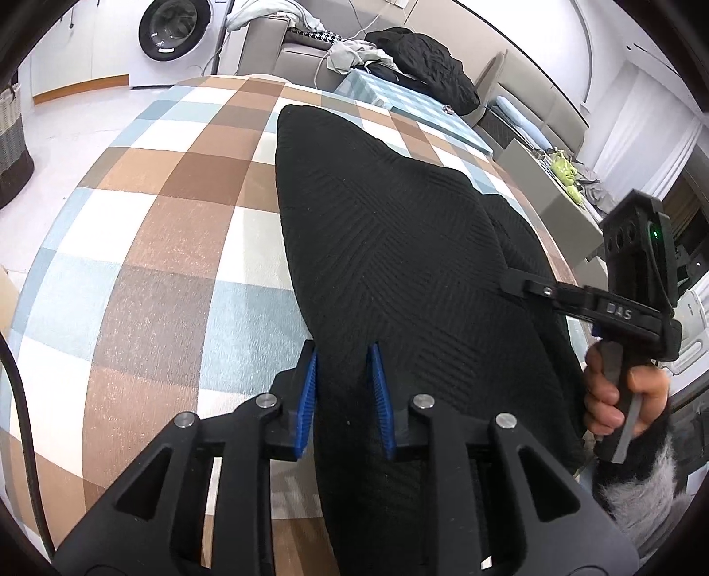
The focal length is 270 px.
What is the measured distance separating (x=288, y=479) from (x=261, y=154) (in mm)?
275

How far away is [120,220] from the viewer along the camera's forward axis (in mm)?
152

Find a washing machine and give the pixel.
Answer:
(177, 35)

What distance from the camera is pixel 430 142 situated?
47.7cm

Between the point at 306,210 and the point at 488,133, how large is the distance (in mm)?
2865

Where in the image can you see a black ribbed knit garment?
(390, 247)

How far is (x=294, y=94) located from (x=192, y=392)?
0.473 m

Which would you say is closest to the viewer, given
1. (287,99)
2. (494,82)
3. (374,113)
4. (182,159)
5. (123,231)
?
(123,231)

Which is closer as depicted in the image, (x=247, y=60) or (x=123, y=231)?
(x=123, y=231)

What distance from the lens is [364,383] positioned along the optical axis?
12.5 centimetres

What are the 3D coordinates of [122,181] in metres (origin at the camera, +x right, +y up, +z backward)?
(-0.201, 0.089, -0.172)

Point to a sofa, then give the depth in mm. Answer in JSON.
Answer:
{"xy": [288, 48], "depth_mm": 1131}

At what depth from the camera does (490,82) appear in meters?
1.977

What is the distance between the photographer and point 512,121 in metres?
2.039

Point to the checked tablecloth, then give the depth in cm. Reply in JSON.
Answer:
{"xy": [155, 231], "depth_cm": 16.0}

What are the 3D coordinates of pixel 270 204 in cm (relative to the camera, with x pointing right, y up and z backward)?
(-6.3, 6.2, -21.2)

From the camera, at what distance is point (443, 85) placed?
1.419m

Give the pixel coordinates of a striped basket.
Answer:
(13, 132)

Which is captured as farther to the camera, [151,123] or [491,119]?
[491,119]

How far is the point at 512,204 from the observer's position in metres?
0.471

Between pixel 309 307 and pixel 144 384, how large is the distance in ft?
0.335

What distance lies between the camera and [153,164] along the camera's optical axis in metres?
0.194
